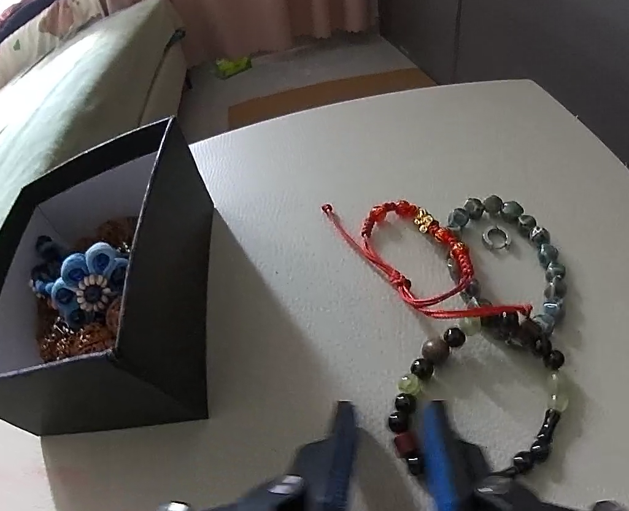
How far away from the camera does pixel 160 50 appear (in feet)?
3.087

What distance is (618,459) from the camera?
8.7 centimetres

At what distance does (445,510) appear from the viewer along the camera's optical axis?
2.49 inches

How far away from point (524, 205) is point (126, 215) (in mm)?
208

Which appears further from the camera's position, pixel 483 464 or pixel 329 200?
pixel 329 200

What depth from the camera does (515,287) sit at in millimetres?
142

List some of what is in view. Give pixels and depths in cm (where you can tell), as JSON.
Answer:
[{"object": "black box", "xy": [164, 318], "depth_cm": 12.2}, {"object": "green sofa", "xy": [46, 91]}, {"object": "small silver ring", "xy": [493, 239]}, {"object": "red cord bracelet", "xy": [415, 251]}, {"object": "dark bead bracelet", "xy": [507, 399]}, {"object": "blue-grey bead bracelet", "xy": [544, 251]}]

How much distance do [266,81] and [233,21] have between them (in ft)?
1.071

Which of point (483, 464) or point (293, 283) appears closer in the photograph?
point (483, 464)

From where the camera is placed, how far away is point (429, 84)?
3.692 feet

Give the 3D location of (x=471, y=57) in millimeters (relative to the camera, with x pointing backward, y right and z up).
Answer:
(-870, 391, 560)

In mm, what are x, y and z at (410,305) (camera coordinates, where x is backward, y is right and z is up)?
(-145, 38, -20)

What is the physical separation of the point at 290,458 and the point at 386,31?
5.512 ft

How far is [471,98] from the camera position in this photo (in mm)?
232

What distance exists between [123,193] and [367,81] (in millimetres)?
1180

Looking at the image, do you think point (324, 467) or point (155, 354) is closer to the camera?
point (324, 467)

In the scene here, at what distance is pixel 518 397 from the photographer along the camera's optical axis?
0.114 m

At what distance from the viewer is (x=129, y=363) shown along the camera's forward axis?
94 mm
